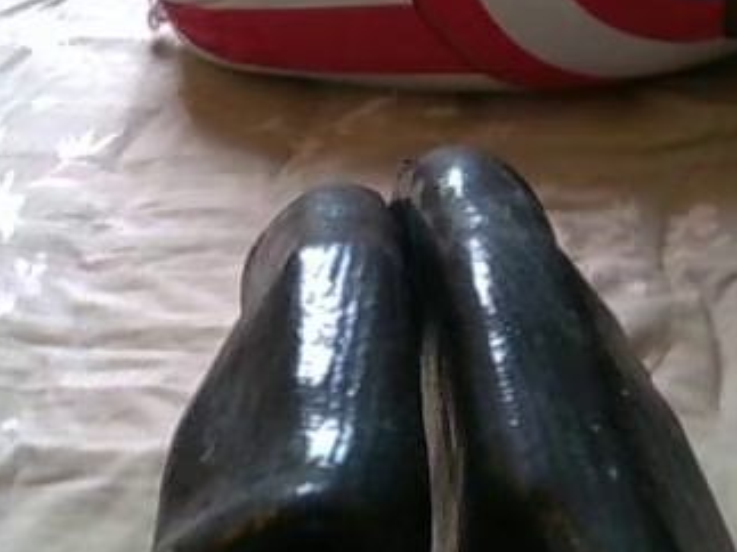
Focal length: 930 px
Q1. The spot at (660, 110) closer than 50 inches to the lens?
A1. Yes

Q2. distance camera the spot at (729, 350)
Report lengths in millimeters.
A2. 567 millimeters

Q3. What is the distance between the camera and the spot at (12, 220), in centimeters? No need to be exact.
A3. 68 centimeters

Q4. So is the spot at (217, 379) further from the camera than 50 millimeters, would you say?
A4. Yes

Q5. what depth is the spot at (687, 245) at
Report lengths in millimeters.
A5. 640 millimeters

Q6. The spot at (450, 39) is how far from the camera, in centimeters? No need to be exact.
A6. 72 centimeters

